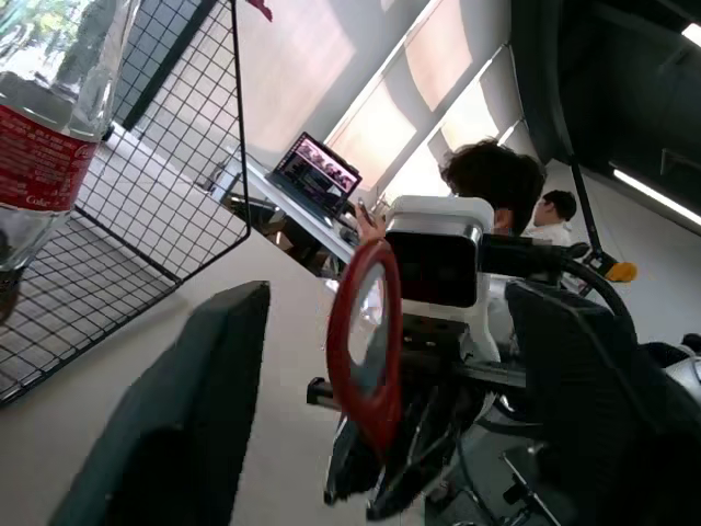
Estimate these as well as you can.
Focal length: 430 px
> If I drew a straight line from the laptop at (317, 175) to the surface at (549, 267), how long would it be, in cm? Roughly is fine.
145 cm
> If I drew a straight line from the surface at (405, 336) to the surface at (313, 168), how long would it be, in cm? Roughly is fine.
144 cm
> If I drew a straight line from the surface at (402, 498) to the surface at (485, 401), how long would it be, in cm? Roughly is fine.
7 cm
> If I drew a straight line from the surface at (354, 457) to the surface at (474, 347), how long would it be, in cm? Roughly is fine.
10 cm
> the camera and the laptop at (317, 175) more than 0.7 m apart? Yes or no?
Yes
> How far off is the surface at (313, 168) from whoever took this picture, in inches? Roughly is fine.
62 in
